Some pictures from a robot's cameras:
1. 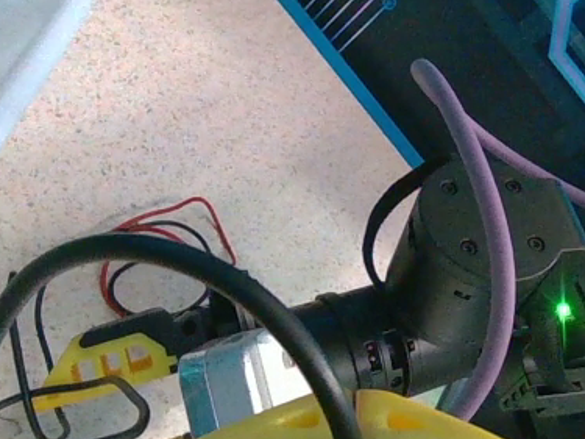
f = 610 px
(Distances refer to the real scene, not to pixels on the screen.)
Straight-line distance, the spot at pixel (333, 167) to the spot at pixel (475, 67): 0.242 m.
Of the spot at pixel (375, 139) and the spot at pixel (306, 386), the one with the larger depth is the spot at pixel (375, 139).
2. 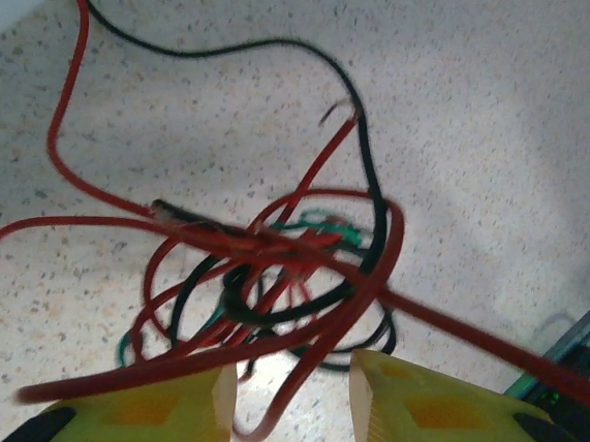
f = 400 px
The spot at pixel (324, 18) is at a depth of 0.243 m.
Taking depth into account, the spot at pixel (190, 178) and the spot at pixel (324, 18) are 0.131 m apart.
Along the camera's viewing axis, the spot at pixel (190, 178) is 0.198 m out.
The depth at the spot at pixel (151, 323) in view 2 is 0.187 m.
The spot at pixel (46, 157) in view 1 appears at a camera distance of 0.423 m.
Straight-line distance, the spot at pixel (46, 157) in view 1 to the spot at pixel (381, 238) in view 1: 0.334 m.
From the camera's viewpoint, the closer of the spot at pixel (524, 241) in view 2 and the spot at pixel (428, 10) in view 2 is the spot at pixel (428, 10) in view 2.
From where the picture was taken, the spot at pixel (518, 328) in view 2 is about 0.359 m away.
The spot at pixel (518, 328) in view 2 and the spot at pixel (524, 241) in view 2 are 0.079 m apart.
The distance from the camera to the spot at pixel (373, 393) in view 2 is 0.070 m.
